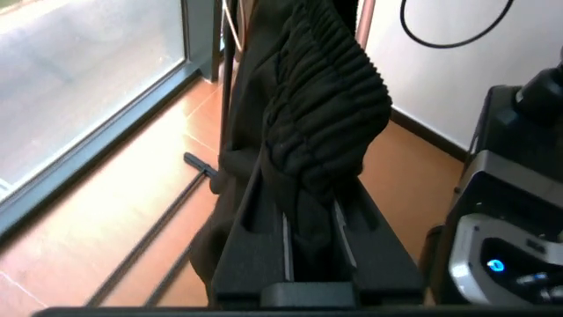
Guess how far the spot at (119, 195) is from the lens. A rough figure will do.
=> 115cm
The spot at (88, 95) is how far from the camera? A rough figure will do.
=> 110cm
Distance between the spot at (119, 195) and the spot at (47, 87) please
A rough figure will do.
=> 46cm
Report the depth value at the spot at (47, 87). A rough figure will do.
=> 94cm
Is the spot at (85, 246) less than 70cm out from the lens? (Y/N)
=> N
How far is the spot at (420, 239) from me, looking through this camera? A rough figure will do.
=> 138cm
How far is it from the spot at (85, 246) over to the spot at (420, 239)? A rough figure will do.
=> 144cm
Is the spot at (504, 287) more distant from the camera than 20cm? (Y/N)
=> Y
